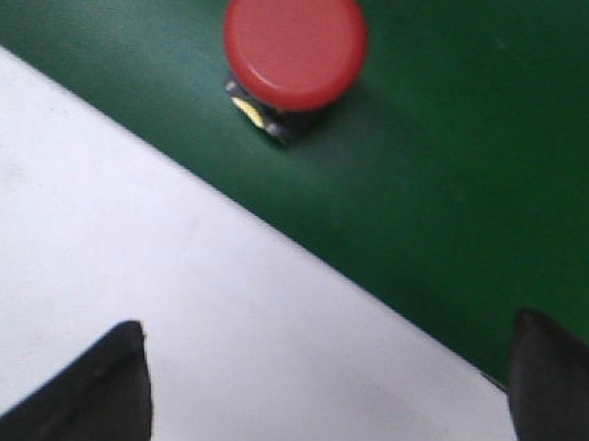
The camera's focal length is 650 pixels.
The gap between the jaw tips and the red button at (294, 24) is about 11.5 cm.
